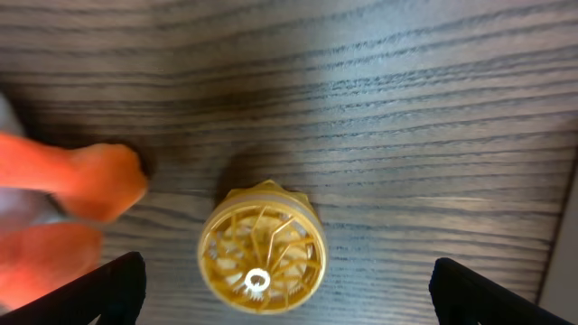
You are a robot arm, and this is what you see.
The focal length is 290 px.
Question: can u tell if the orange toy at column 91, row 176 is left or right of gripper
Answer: Looks like left.

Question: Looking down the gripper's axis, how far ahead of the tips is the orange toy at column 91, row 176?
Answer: Close to 2.2 centimeters.

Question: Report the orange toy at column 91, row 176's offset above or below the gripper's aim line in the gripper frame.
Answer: It's 2.2 centimeters up in the gripper's frame.

